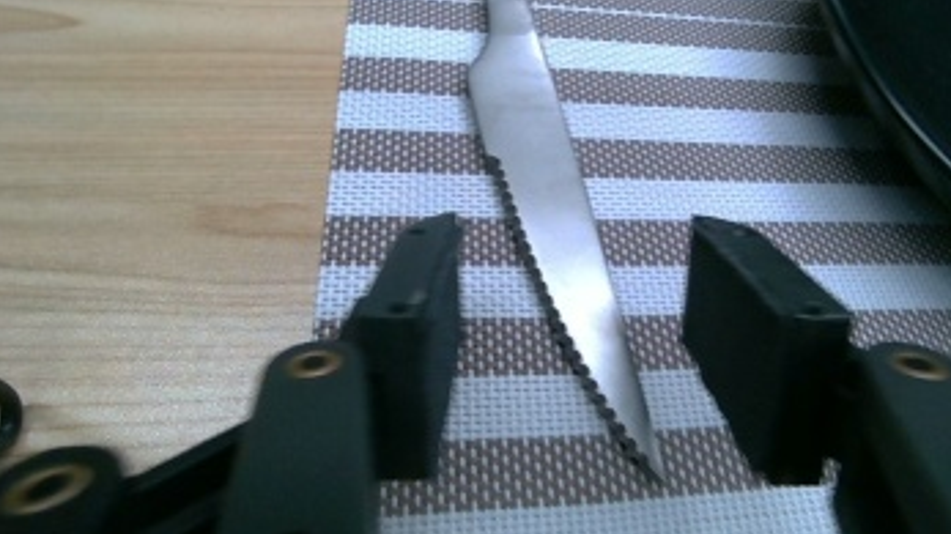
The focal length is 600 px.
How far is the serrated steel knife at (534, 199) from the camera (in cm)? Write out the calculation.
True span ≈ 1.8 cm
Endpoints: (504, 209), (582, 185)
Span in pixels = √((582 − 504)² + (209 − 185)²) = 82 px
Distance = focal length × true span / span in pixels = 600 × 1.8 / 82 = 13.2 cm
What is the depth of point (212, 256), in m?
0.11
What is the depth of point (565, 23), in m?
0.16
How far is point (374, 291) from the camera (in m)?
0.08
